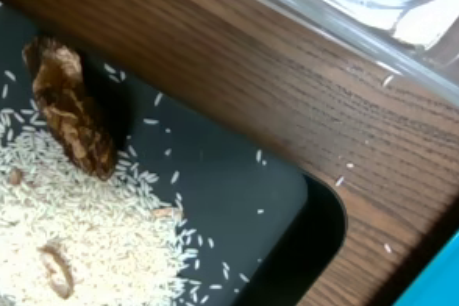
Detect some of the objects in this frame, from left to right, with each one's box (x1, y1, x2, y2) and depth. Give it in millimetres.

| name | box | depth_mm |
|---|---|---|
| brown dried pod | [23, 36, 116, 181] | 232 |
| brown dried pod | [39, 247, 73, 300] | 287 |

